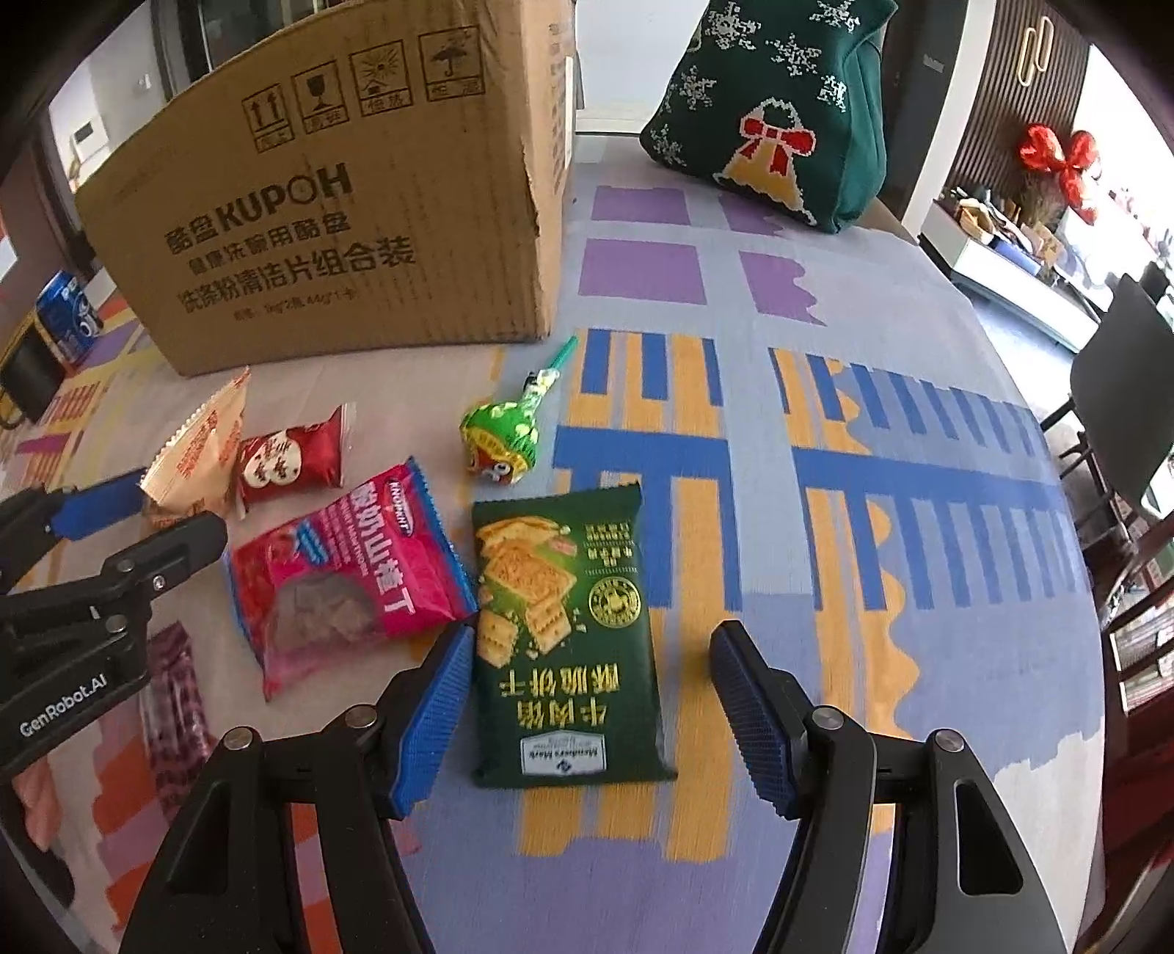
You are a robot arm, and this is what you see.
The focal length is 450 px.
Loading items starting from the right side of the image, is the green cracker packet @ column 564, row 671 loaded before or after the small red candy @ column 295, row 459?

Before.

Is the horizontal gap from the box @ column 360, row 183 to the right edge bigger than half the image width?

Yes.

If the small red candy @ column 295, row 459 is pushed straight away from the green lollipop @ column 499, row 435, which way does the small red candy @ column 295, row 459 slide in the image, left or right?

Left.

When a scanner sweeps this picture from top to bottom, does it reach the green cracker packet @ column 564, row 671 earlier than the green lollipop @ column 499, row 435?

No.

